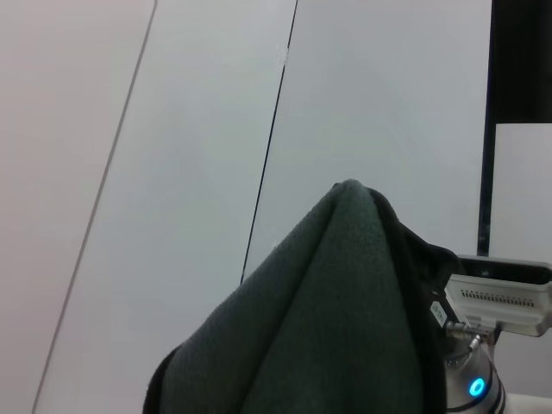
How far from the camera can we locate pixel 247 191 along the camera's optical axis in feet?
3.079

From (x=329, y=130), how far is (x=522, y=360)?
2.483ft

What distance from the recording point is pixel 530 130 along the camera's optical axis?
147.2 centimetres

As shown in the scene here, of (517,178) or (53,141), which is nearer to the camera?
(53,141)

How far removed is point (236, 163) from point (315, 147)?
0.176 m

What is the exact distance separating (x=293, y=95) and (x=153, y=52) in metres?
0.417

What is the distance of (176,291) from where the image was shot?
758 mm

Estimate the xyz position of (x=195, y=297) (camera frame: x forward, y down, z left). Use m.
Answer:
(0.808, 0.135, 0.115)

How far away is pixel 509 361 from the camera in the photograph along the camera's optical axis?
127.3 cm

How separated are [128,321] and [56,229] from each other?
0.173 metres

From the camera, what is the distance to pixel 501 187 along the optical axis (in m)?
1.438

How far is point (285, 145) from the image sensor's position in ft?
3.302

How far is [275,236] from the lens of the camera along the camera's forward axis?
954 mm

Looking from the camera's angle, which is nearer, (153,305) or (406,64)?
(153,305)

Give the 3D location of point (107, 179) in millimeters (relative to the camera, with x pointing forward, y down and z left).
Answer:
(610, -35, 188)

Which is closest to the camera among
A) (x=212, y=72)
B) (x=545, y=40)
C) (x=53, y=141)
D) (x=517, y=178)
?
(x=53, y=141)

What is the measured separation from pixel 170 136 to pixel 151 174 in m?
0.065

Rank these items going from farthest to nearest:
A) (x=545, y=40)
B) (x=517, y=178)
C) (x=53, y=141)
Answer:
(x=545, y=40), (x=517, y=178), (x=53, y=141)

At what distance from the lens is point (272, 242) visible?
951 mm

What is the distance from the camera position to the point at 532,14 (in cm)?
303.6

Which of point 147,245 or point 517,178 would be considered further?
point 517,178

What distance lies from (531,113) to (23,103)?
406.1 centimetres

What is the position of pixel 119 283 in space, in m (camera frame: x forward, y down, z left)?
(0.644, 0.090, 0.184)
